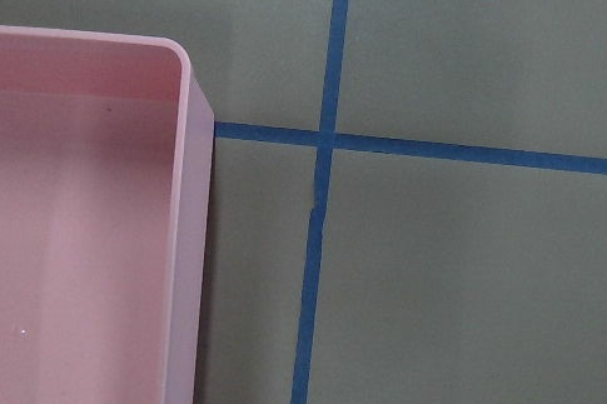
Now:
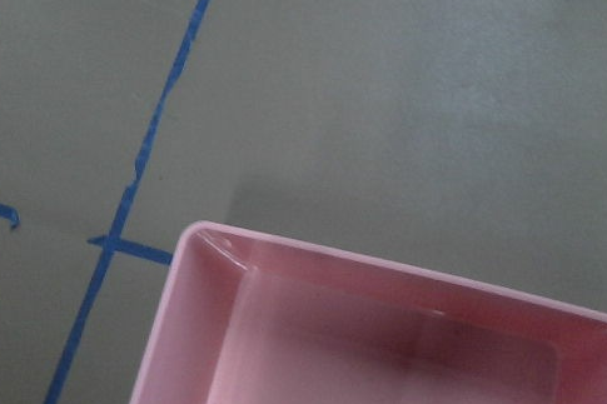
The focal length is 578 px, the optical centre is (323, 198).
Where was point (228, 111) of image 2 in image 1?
out of view
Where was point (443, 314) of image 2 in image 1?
[89, 90]
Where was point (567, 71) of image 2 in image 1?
out of view
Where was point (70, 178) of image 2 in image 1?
out of view
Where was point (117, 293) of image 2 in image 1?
out of view
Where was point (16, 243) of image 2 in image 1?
out of view
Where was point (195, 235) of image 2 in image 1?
out of view
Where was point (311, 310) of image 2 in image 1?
out of view
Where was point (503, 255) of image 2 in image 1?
[150, 21]
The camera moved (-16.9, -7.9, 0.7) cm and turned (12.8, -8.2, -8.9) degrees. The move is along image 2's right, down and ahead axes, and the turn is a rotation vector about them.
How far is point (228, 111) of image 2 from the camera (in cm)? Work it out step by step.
Match in image 1: out of view, so can't triangulate
Depth ≈ 46.0 cm
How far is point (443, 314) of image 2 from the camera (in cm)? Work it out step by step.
Match in image 1: (89, 90)
Lens distortion: small
Without the rotation = (89, 90) rotated by (-12.8, 8.2, 8.9) degrees = (193, 196)
Shift in x = 193 - 443 = -250 px
Pixels from centre = 193 - 323 = -130 px
Depth = (focal length × move right - pixels from centre × move ahead) / shift = (578 × (-16.9) - (-130) × 0.7) / (-250) = (-9768.2 - (-91)) / (-250) = -9677.2 / (-250) = 38.7 cm
